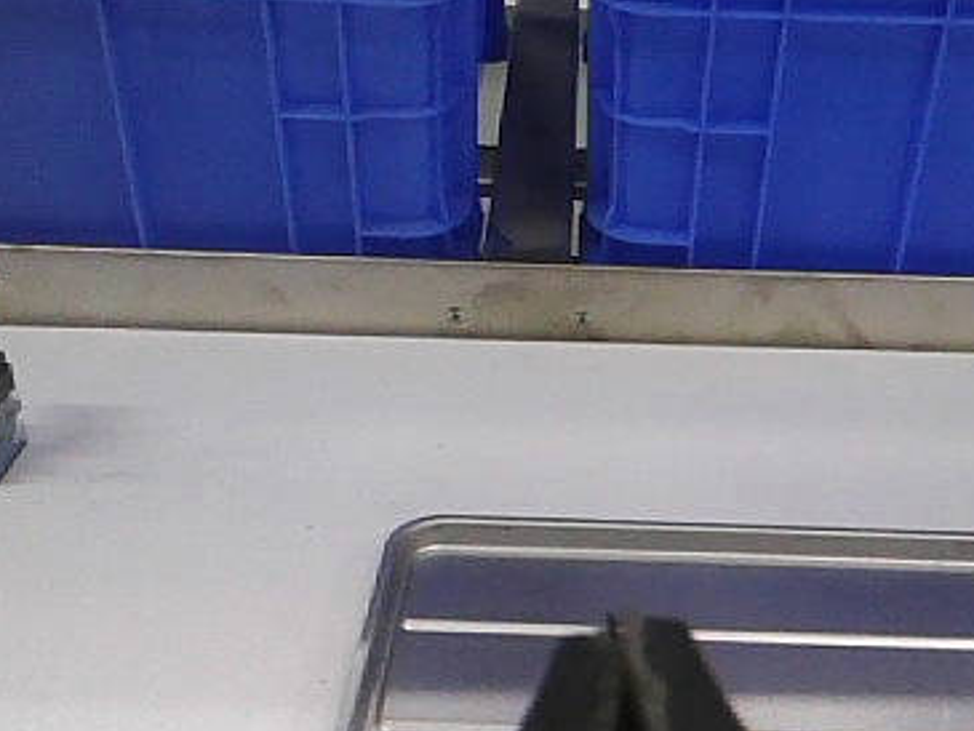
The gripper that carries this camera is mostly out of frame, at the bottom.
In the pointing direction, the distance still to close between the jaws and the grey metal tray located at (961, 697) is 23.2 centimeters.
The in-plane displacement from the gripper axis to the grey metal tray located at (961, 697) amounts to 10.1 centimeters right and 15.6 centimeters down.
